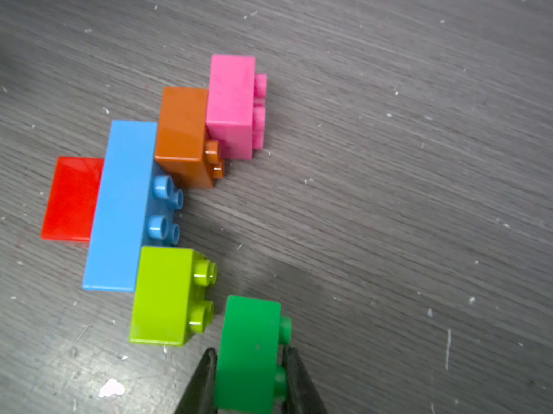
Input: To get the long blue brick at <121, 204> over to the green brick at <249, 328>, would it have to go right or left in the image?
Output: right
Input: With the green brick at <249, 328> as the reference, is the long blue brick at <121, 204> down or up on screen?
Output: up
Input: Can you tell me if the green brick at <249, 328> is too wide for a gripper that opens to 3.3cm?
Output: no
